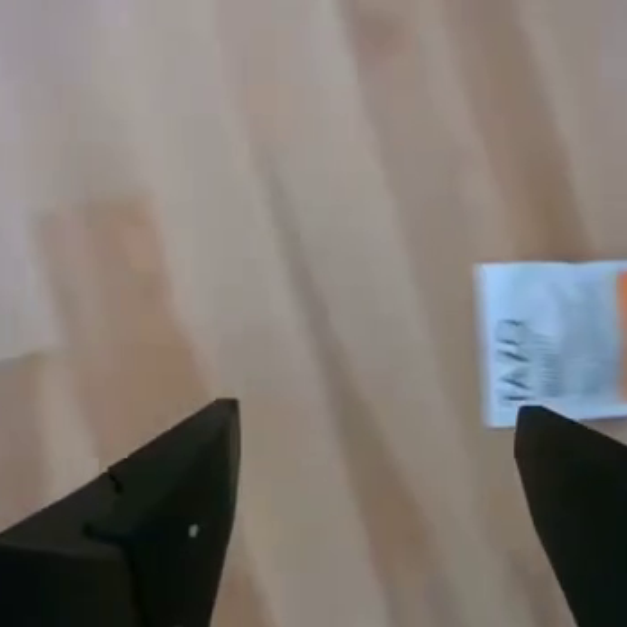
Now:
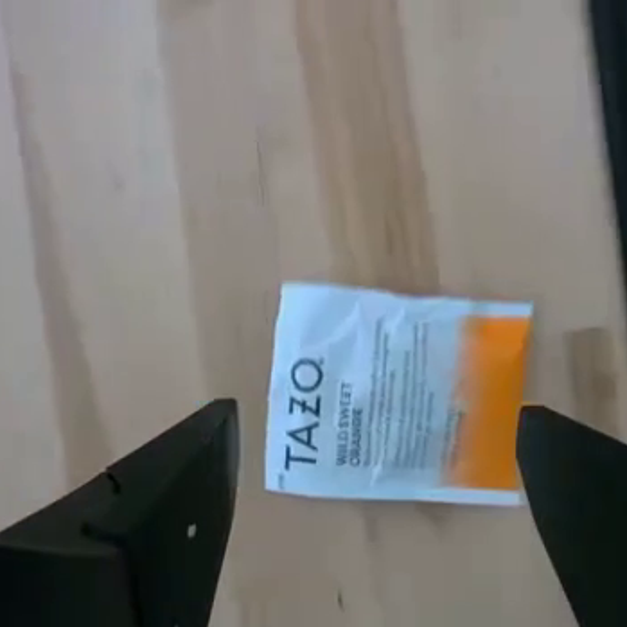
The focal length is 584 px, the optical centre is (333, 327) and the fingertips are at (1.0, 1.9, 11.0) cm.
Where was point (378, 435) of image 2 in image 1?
[571, 371]
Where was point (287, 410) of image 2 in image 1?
[496, 360]
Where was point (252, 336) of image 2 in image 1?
[460, 307]
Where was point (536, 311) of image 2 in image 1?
out of view
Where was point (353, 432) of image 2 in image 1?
[552, 370]
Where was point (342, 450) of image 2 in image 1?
[546, 385]
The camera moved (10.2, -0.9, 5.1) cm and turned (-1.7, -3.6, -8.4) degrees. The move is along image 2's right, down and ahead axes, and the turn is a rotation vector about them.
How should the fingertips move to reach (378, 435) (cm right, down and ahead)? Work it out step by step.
Match in image 1: (571, 371)
Lens distortion: small
Without the rotation = (571, 371) rotated by (1.7, 3.6, 8.4) degrees = (606, 393)
Shift in x = 606 - 378 = 228 px
Pixels from centre = 606 - 333 = 273 px
Depth = (focal length * move right - pixels from centre * move ahead) / shift = (584 * 10.2 - 273 * 5.1) / 228 = (5956.8 - 1392.3) / 228 = 4564.5 / 228 = 20.0 cm
Right of the camera = (x - centre x) * depth / focal length = (378 - 333) * 20.0 / 584 = 1.5 cm
Down from the camera = (y - centre y) * depth / focal length = (435 - 327) * 20.0 / 584 = 3.7 cm
From the fingertips = (right, down, depth) - fingertips = (1.5, 3.7, 20.0) - (1.0, 1.9, 11.0) = (0.5, 1.8, 9.0) cm
Is that point where the fingertips would close? no
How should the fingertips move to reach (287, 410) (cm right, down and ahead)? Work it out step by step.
Match in image 1: (496, 360)
Lens distortion: small
Without the rotation = (496, 360) rotated by (1.7, 3.6, 8.4) degrees = (530, 370)
Shift in x = 530 - 287 = 243 px
Pixels from centre = 530 - 333 = 197 px
Depth = (focal length * move right - pixels from centre * move ahead) / shift = (584 * 10.2 - 197 * 5.1) / 243 = (5956.8 - 1004.7) / 243 = 4952.1 / 243 = 20.4 cm
Right of the camera = (x - centre x) * depth / focal length = (287 - 333) * 20.4 / 584 = -1.6 cm
Down from the camera = (y - centre y) * depth / focal length = (410 - 327) * 20.4 / 584 = 2.9 cm
From the fingertips = (right, down, depth) - fingertips = (-1.6, 2.9, 20.4) - (1.0, 1.9, 11.0) = (-2.6, 1.0, 9.4) cm
Is that point where the fingertips would close? no
